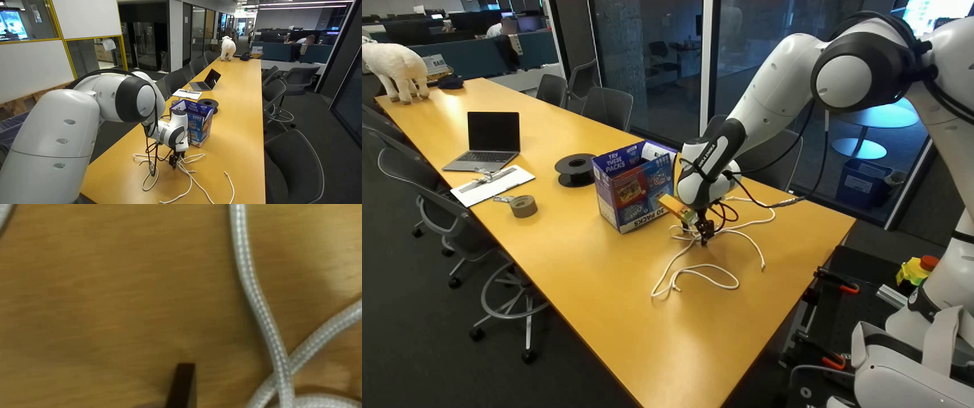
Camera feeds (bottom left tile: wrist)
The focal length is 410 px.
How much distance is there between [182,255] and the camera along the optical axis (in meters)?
0.150

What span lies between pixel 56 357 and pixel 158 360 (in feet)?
0.131

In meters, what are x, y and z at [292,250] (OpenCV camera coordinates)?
(0.041, -0.020, 0.146)

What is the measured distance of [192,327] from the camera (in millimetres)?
158

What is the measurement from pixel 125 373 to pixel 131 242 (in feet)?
0.171

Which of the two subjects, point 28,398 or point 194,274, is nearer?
point 194,274

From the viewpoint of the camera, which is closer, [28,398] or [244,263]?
[244,263]

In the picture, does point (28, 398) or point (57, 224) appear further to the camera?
point (28, 398)

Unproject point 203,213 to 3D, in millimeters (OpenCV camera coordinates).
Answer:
(8, -33, 145)

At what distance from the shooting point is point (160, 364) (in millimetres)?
163

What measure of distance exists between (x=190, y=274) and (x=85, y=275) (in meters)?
0.039

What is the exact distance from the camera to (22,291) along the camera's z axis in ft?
0.527

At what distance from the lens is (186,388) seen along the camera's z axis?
134 mm

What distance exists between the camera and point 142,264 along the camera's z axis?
15.3 cm

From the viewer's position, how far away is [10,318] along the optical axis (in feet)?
0.538

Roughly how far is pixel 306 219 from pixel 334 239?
1.3 cm

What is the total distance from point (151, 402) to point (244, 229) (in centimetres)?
7.9

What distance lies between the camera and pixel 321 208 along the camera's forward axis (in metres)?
0.140

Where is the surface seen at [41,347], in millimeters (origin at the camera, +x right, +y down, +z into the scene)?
(-54, 16, 166)

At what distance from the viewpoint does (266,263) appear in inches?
5.83

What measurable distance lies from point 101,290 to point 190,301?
34 mm
